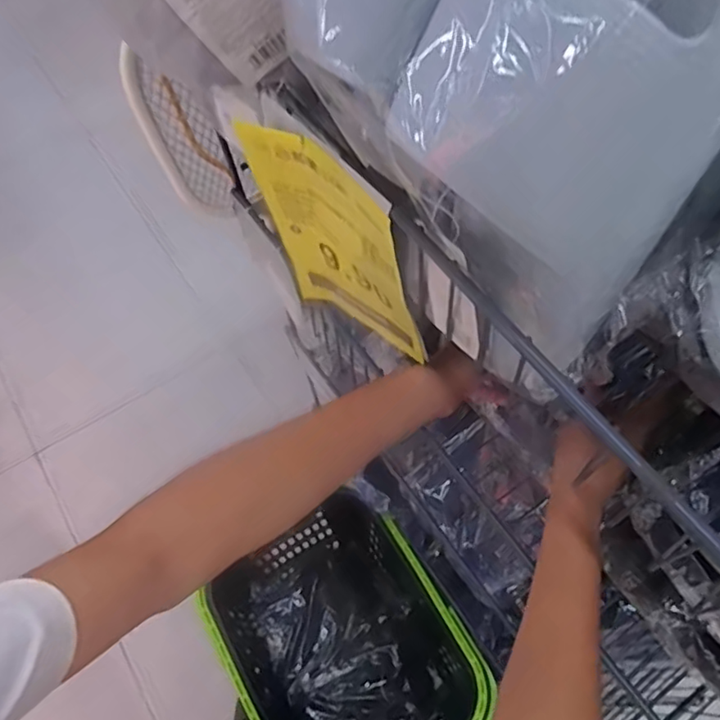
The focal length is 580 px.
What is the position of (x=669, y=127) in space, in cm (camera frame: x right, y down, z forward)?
(11.0, -8.2, 20.2)

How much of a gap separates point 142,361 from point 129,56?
1.872 metres

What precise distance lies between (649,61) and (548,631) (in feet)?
1.190

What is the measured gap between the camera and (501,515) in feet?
2.592

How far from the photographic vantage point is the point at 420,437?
0.858 metres

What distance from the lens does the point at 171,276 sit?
2328mm

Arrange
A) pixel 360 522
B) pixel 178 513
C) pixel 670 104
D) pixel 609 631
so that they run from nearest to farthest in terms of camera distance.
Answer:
pixel 670 104 < pixel 178 513 < pixel 609 631 < pixel 360 522

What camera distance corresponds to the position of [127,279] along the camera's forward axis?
231.6 centimetres

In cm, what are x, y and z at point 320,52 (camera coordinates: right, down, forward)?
(-1.7, -13.8, 27.3)

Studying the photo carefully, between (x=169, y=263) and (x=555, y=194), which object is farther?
(x=169, y=263)

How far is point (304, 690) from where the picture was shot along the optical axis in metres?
1.015

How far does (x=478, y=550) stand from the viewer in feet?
2.661

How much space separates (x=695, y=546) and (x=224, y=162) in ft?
2.046

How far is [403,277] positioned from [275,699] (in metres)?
0.972

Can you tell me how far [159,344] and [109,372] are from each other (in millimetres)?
204

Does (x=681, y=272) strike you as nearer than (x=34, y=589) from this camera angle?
Yes

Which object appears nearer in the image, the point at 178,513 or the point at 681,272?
the point at 681,272

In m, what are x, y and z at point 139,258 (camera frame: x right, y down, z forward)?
(-0.822, -0.375, 2.298)

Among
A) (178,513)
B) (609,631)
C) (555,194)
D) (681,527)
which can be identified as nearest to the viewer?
(555,194)

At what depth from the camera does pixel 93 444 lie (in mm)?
1828

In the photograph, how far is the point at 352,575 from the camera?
1.250 meters

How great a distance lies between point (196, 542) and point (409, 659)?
0.849 metres

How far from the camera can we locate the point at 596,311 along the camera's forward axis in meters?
0.279
